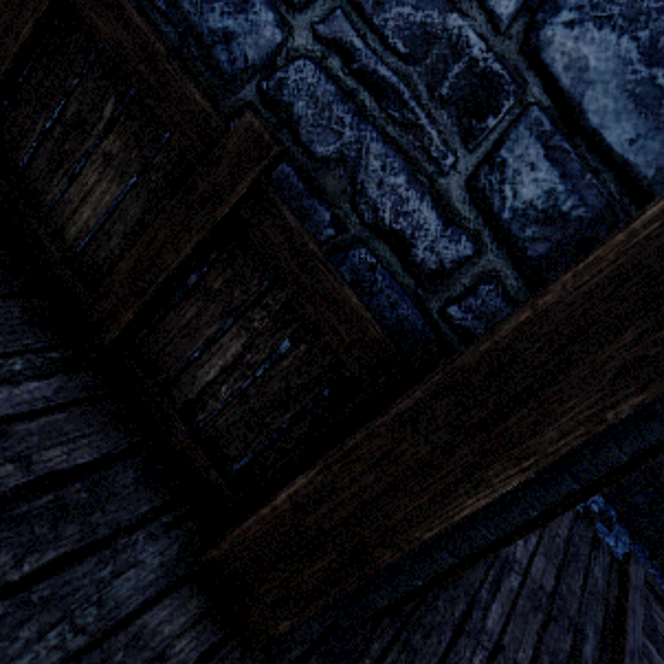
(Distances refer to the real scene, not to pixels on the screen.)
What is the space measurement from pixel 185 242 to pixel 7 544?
114 centimetres

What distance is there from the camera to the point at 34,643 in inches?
70.0

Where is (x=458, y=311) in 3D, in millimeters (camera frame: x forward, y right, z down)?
(2196, 379, -48)

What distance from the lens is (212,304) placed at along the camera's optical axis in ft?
8.29

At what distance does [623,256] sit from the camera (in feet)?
5.78

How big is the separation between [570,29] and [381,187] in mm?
640

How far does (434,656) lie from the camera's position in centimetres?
313

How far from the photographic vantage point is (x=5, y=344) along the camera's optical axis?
2464 millimetres

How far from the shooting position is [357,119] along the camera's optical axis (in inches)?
89.5

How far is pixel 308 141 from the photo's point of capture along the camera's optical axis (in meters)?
2.34

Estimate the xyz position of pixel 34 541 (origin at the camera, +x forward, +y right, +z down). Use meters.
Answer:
(2.00, -0.90, 0.63)

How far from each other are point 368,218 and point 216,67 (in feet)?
2.41

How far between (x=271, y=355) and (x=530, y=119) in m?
1.08

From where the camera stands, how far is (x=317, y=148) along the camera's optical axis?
91.7 inches

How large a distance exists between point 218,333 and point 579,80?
53.6 inches

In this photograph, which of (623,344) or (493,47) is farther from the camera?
(493,47)

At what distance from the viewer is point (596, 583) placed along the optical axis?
5.42 meters

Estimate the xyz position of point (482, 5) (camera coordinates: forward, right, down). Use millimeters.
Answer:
(2105, 406, -879)

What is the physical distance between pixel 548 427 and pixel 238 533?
1058mm
